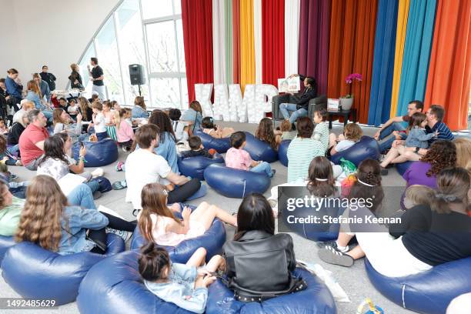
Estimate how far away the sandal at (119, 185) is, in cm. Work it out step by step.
Opposite edges: (112, 186), (126, 184)
Physical span ≈ 18.4 cm
Apparent span = √((126 - 112)² + (186 - 184)²) = 14 px
Focal length ≈ 330 px
Depth = focal length · physical span / apparent span = 330 · 18.4 / 14 = 433.7 cm
